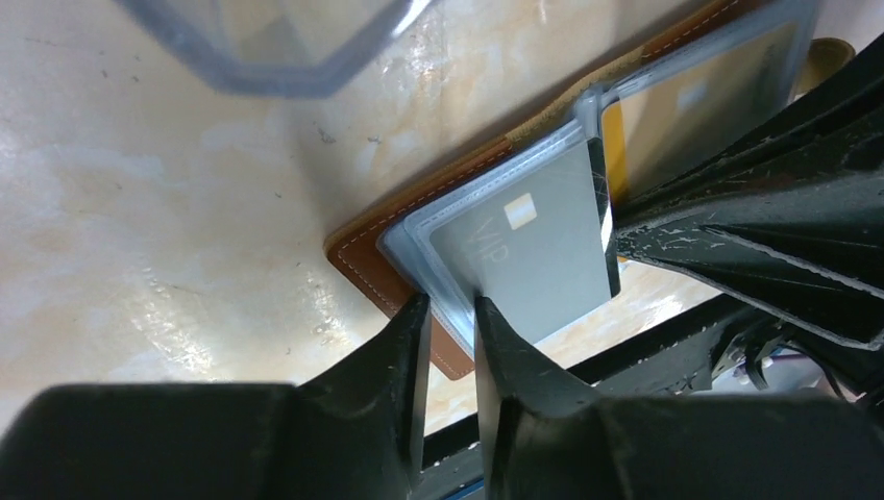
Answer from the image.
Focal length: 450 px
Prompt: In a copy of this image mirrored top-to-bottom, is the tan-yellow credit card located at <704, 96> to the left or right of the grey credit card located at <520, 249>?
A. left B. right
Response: B.

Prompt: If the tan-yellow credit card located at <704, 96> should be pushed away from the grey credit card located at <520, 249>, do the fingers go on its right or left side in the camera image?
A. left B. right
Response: A.

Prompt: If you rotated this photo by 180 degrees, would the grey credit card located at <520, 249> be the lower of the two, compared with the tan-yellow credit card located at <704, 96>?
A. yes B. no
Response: B.

